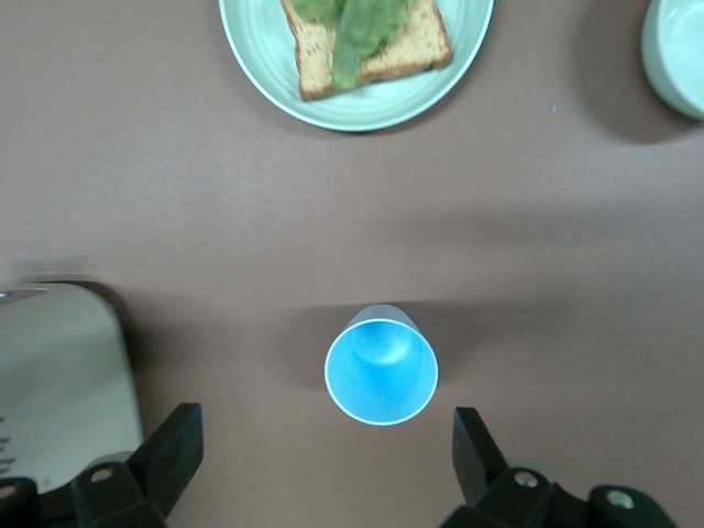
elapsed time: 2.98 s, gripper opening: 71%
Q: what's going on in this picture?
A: a top-down view from a robot gripper over a grey-brown surface with a blue cup, a plate holding bread and a leafy green, part of a bowl, and part of a pale rounded appliance.
Q: Could you estimate how far the cup at column 381, row 366 is from the camera? (in mm)
A: ~372mm
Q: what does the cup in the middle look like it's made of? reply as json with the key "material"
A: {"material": "plastic"}
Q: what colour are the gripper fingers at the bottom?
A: black
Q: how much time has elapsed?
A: 2.98 s
